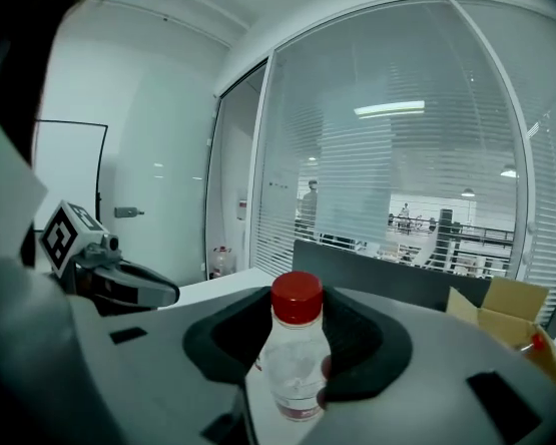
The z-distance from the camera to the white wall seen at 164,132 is 1.1 m.
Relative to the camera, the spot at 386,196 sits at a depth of 0.5 m.
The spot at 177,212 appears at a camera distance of 1.4 m.
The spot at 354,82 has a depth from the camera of 0.5 m.
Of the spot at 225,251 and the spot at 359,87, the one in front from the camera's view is the spot at 359,87.
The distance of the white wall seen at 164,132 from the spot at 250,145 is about 1.3 m.
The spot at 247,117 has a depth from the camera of 2.0 m.
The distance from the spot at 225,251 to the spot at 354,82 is 2.1 m.
